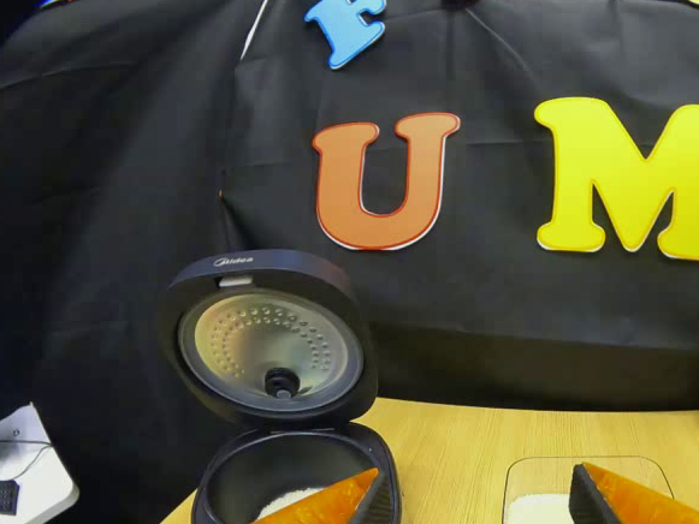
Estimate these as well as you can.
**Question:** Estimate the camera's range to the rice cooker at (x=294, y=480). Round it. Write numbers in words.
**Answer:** Thirty-nine centimetres.

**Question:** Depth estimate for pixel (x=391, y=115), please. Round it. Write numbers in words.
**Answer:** Sixty-eight centimetres.

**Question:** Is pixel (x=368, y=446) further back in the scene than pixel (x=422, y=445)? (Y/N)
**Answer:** N.

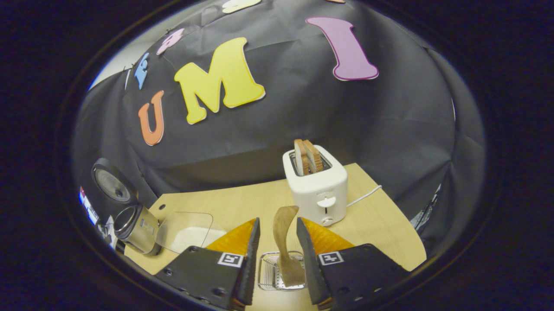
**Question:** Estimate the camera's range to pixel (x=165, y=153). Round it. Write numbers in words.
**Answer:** Fifty-three centimetres.

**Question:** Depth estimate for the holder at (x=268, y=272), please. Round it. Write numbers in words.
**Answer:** Twenty-two centimetres.

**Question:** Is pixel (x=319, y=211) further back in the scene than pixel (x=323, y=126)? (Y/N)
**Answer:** N.

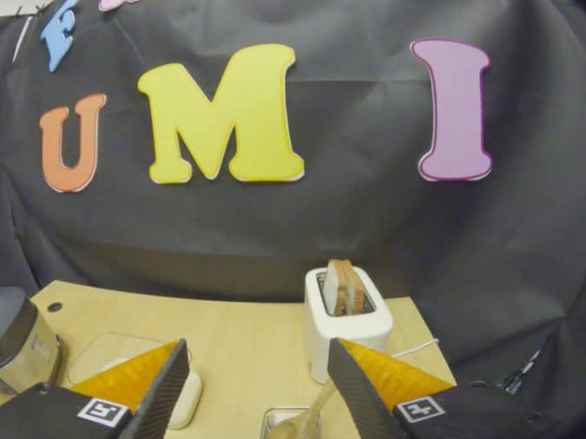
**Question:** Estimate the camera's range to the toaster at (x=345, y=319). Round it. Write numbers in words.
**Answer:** Forty-six centimetres.

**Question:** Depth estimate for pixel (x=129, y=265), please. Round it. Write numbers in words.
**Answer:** Seventy-four centimetres.

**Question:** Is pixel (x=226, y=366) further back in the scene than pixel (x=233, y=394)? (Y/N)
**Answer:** Y.

